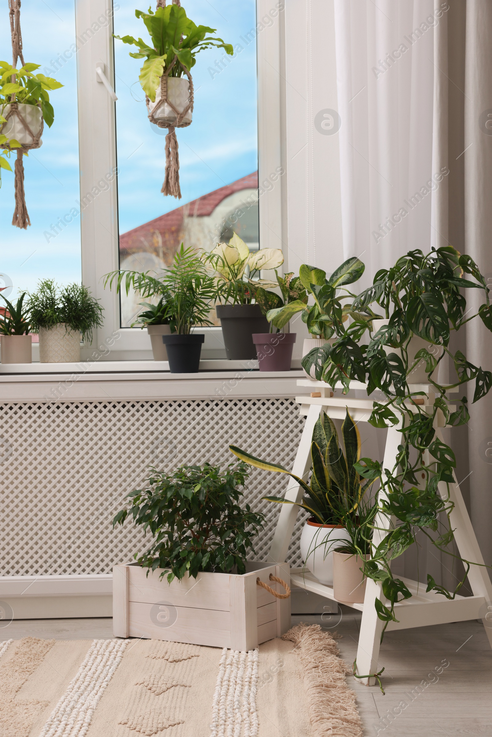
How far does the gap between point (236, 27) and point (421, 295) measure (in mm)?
1401

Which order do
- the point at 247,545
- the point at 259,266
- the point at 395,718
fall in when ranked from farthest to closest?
the point at 259,266
the point at 247,545
the point at 395,718

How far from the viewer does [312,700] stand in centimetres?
127

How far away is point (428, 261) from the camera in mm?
1438

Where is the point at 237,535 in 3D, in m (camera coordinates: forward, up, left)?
(1.58, -0.45, 0.02)

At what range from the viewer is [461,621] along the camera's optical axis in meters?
1.61

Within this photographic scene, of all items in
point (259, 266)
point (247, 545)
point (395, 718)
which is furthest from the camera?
point (259, 266)

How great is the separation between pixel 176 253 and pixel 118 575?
1.08 m

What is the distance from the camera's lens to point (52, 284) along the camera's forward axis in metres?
2.11

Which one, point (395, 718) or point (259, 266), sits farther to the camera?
point (259, 266)

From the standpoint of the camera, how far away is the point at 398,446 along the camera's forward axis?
137cm

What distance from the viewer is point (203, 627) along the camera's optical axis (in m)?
1.56

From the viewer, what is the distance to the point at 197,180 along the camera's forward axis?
216 cm

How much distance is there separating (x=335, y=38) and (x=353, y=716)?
1.91 meters

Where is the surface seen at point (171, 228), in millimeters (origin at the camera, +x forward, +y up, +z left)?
(2164, 520, 277)

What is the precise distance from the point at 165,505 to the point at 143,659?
385 mm

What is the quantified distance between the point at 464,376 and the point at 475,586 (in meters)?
0.53

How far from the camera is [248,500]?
71.8 inches

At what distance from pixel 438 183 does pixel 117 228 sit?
1125 millimetres

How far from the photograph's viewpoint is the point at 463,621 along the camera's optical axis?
63.5 inches

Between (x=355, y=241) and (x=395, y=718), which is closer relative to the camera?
(x=395, y=718)

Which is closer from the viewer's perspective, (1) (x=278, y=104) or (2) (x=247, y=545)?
(2) (x=247, y=545)

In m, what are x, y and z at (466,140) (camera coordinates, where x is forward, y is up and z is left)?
(1.75, 0.69, -0.66)
